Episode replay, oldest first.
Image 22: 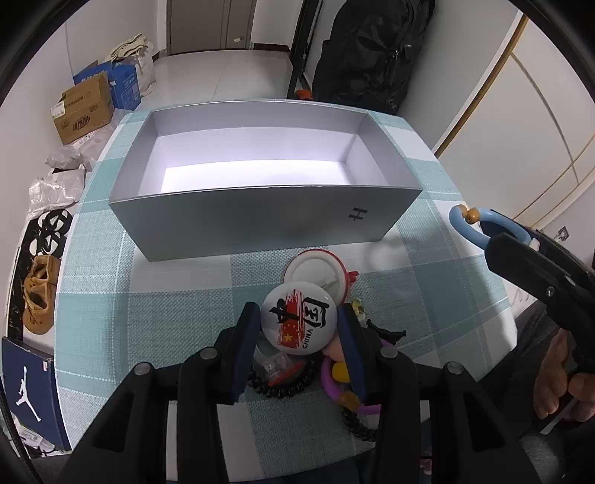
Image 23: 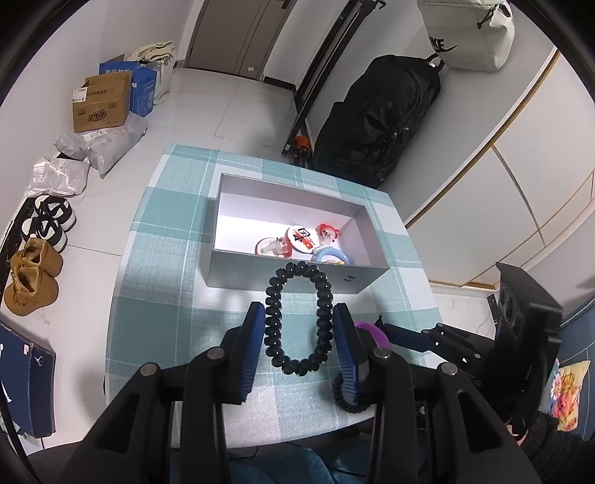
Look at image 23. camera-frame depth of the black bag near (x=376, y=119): 44.1 centimeters
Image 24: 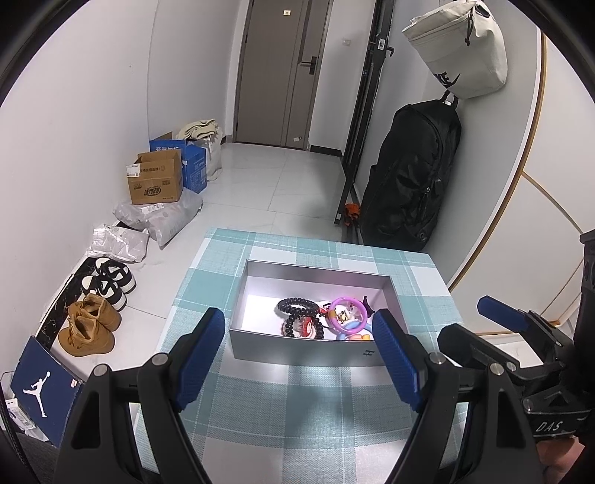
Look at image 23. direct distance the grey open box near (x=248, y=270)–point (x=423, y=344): 17.7 centimeters
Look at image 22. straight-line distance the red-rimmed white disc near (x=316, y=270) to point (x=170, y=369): 9.5 centimeters
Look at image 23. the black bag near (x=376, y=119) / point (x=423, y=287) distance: 38.2 centimeters
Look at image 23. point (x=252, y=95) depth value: 155.1 centimeters
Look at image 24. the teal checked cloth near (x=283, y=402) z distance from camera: 19.6 centimeters
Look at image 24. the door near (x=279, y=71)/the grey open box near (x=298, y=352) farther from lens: the door
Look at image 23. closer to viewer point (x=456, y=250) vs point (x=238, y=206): point (x=238, y=206)
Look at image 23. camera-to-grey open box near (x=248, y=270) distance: 19.1 centimeters
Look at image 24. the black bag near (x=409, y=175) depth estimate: 45.7 centimeters
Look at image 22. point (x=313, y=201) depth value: 11.8 centimeters
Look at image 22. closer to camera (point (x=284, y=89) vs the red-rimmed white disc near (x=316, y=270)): the red-rimmed white disc near (x=316, y=270)
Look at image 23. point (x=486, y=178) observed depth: 39.0 centimeters
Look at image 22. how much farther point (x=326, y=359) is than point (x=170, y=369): 5.2 centimeters
